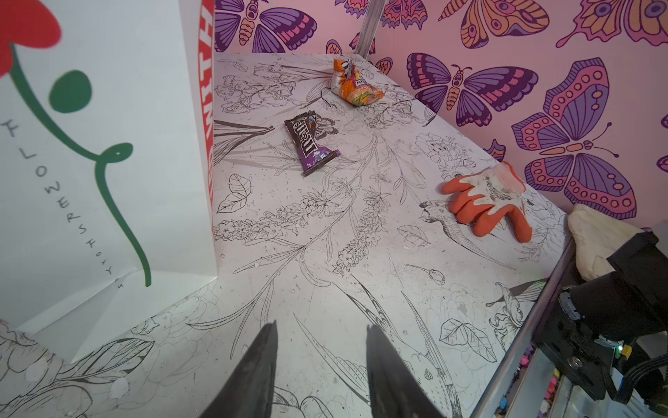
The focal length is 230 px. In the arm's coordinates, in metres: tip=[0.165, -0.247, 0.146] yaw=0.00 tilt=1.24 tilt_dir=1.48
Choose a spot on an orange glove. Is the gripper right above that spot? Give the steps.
Orange glove: at (490, 198)
Where the gripper would land: (279, 389)
Offset right in the image: about 0.332 m
Offset up in the image: about 0.258 m
Image right, in the arm's axes = (cos(yaw), sin(yaw)) = (cos(0.00), sin(0.00)) = (1.000, 0.000)
Image up, in the arm's axes = (-sin(yaw), cos(yaw)) = (0.000, 1.000)
Move = offset right * image right + offset up * image up = 0.332 * (1.000, 0.000) + 0.258 * (0.000, 1.000) = (0.332, 0.258) m
Goal = tip + move = (0.165, -0.247) + (0.332, 0.258) = (0.497, 0.011) m
Length of the move = sqrt(0.332^2 + 0.258^2) = 0.420 m
Lined up (within 0.02 m)? 0.420 >= 0.02, so no
